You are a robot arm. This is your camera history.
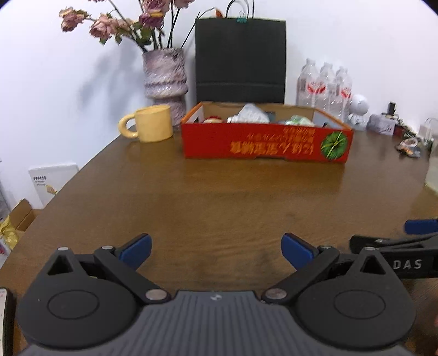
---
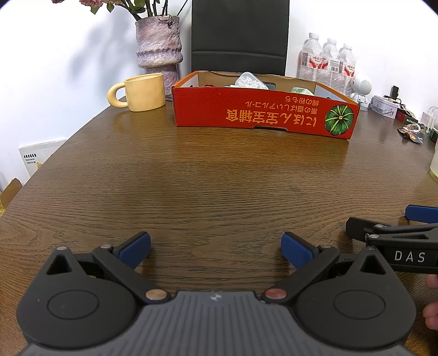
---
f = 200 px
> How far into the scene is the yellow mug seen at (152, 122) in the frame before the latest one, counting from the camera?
About 44.8 centimeters
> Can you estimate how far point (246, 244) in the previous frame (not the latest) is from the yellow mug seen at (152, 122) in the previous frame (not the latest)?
About 37.0 centimeters
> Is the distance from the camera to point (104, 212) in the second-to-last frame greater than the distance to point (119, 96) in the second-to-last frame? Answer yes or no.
No
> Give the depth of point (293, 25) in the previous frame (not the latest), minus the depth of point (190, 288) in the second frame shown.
36.2 centimeters
